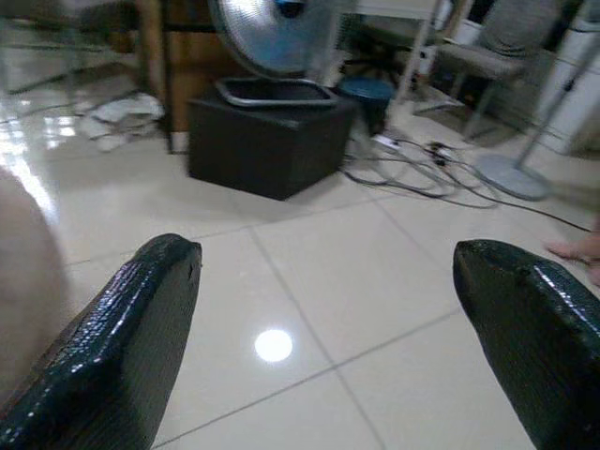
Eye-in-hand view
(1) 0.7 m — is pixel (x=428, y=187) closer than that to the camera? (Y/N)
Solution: N
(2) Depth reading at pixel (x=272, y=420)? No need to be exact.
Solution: roughly 0.76 m
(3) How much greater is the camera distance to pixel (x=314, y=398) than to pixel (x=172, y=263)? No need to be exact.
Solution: roughly 0.72 m
